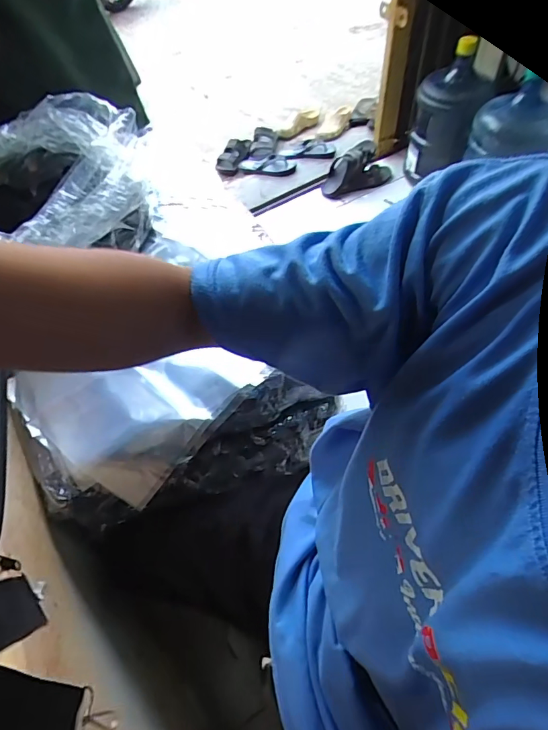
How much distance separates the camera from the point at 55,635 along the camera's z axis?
48.2 cm

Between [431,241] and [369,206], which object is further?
[369,206]

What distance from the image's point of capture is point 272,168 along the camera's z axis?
1.973 m

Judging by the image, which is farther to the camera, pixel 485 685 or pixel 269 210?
pixel 269 210

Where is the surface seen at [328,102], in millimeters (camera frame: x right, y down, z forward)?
(263, -1262, 2143)

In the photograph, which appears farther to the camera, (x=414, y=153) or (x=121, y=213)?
(x=414, y=153)

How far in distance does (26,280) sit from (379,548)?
0.266 meters

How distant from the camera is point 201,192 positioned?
2.991 ft

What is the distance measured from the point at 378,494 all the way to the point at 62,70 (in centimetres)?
117.1

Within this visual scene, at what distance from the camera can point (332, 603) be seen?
0.361 meters

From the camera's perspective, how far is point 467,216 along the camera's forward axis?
0.223 meters

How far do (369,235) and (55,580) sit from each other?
522 mm

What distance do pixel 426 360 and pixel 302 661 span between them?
13.29 inches

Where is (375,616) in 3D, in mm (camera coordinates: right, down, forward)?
(71, 175, 310)

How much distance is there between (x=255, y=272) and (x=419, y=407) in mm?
127

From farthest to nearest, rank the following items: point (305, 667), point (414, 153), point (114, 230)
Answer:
point (414, 153), point (114, 230), point (305, 667)

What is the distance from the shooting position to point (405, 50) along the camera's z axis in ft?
4.937

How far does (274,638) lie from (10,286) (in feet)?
1.354

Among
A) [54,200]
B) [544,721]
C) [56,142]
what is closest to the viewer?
[544,721]

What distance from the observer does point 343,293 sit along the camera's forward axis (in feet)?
0.846

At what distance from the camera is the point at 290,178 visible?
6.273ft

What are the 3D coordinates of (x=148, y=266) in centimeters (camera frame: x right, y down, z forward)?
(-7.8, -6.1, 27.6)

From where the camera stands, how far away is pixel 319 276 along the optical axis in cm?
25.8
